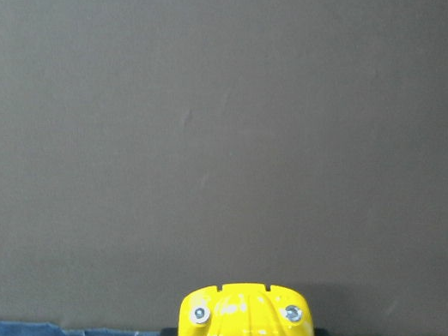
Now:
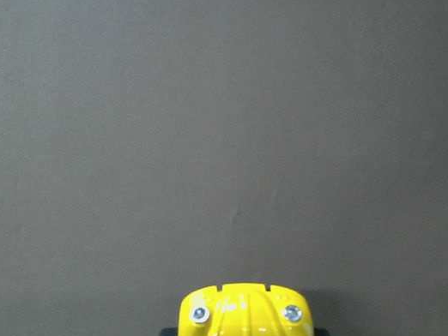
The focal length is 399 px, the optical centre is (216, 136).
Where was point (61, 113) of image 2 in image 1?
[19, 18]
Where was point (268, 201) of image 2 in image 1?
[219, 106]
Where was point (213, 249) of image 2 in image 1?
[165, 151]
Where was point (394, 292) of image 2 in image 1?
[335, 194]
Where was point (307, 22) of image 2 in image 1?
out of view
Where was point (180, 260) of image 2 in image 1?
[134, 160]
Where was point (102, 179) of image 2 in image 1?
[60, 83]
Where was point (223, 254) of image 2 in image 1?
[175, 155]
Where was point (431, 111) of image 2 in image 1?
[383, 20]
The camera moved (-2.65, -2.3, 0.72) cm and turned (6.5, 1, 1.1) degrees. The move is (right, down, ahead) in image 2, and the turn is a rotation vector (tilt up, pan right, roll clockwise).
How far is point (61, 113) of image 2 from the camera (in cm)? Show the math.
In image 1: (19, 18)
Lens distortion: small
With the camera's turn undone = (19, 18) rotated by (-6.5, -1, -1.1) degrees = (14, 69)
Disparity in x = 14 - 61 = -47 px
Pixels from centre = 14 - 216 = -202 px
Depth = (focal length × move right - pixels from centre × move ahead) / disparity = (399 × (-2.65) - (-202) × 0.72) / (-47) = (-1057.35 - (-145.44)) / (-47) = -911.91 / (-47) = 19.4 cm
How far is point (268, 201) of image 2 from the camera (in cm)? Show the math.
In image 1: (219, 106)
Lens distortion: small
With the camera's turn undone = (219, 106) rotated by (-6.5, -1, -1.1) degrees = (212, 151)
Disparity in x = 212 - 268 = -56 px
Pixels from centre = 212 - 216 = -4 px
Depth = (focal length × move right - pixels from centre × move ahead) / disparity = (399 × (-2.65) - (-4) × 0.72) / (-56) = (-1057.35 - (-2.88)) / (-56) = -1054.47 / (-56) = 18.8 cm
